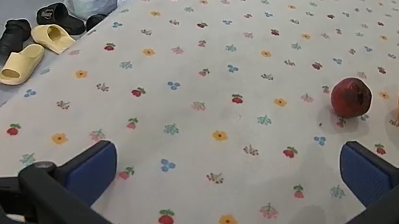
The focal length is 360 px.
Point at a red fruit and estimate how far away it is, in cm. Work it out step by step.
Pixel: (351, 96)
Endpoints: (345, 78), (356, 117)
Span in pixels = √((356 − 345)² + (117 − 78)²) = 41 px
Physical span ≈ 2.4 cm
Depth = focal length × physical span ÷ span in pixels = 360 × 2.4 ÷ 41 = 21.1 cm
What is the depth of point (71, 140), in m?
0.161
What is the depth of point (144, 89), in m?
0.202
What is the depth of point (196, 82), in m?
0.214
